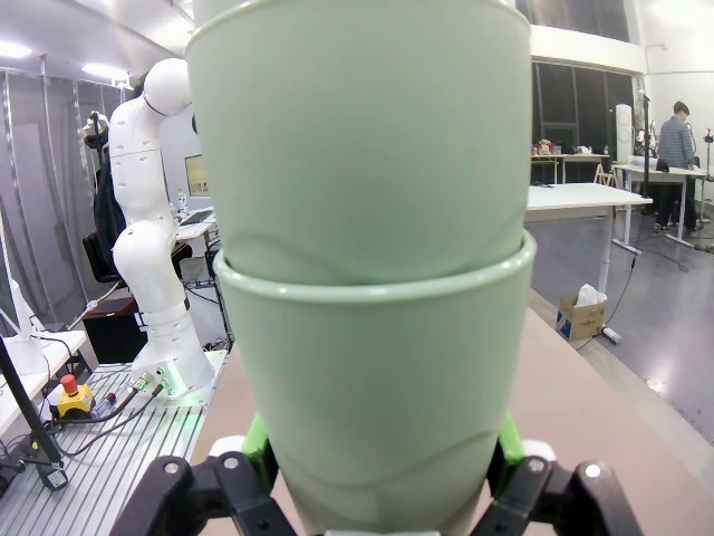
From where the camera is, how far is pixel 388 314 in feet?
0.231

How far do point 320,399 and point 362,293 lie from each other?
24 mm

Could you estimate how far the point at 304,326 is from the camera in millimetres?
72

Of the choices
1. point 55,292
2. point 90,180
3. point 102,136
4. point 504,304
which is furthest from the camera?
point 90,180

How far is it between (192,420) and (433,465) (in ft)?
2.651

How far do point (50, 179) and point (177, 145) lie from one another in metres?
1.424

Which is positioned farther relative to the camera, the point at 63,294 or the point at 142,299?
the point at 63,294

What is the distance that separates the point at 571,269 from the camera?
3263 millimetres

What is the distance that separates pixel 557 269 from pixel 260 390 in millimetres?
3671

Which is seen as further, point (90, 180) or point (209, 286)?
point (90, 180)

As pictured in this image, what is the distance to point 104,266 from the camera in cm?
253.4

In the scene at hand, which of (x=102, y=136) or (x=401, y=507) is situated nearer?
(x=401, y=507)

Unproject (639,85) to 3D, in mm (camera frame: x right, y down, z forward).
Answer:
(4667, -3273, 4867)

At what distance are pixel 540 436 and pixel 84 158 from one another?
16.018 ft

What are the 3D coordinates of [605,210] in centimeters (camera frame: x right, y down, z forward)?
(126.0, -37.1, 174.4)

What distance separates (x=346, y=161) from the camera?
0.061 meters

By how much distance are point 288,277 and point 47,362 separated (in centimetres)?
106.0

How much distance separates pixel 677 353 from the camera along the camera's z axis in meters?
1.840

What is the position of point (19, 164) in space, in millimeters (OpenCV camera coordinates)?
(-3099, -1089, 2616)

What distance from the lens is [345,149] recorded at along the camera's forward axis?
6.0cm

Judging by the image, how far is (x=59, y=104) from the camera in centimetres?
310.5

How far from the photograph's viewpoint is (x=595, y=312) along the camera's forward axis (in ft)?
6.915

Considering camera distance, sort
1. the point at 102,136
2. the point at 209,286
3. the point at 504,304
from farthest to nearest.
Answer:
the point at 209,286, the point at 102,136, the point at 504,304
